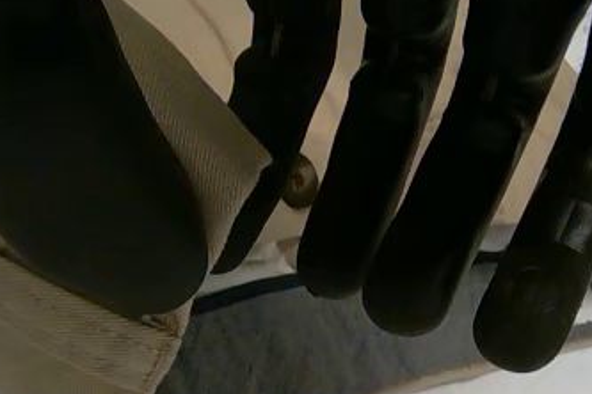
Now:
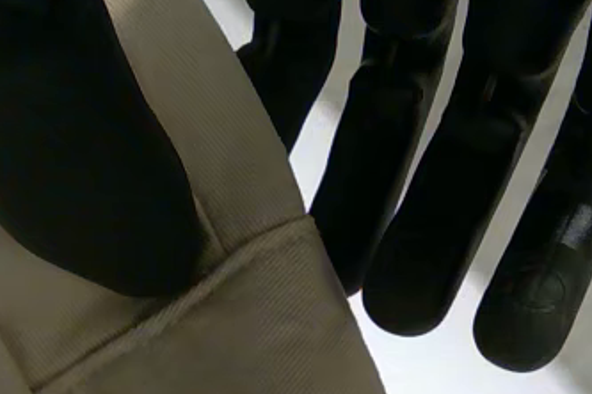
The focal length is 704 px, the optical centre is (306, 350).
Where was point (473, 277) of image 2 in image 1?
out of view
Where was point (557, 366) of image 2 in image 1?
out of view
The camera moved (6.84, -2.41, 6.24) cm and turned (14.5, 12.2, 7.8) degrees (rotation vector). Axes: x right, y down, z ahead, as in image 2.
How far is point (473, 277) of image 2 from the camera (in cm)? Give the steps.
Match in image 1: out of view, so can't triangulate
Depth by eye ≈ 64.6 cm
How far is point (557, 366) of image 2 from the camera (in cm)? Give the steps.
Match in image 1: out of view, so can't triangulate
Depth by eye ≈ 63.0 cm
